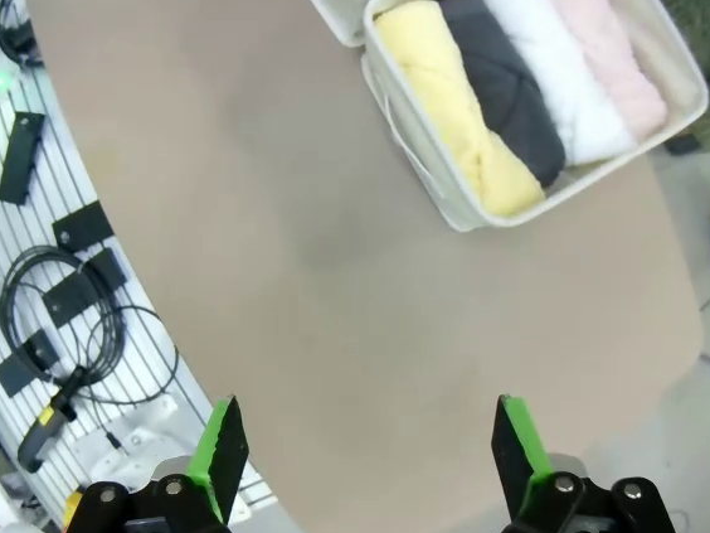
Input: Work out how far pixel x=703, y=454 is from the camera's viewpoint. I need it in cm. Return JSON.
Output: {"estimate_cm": 152.0}
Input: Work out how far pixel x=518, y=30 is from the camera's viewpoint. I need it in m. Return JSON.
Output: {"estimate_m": 0.379}
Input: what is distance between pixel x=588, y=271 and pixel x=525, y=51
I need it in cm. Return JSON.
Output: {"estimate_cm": 25.6}
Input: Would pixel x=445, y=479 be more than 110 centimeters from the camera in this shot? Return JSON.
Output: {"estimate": false}
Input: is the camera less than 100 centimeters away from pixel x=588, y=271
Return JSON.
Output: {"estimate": true}
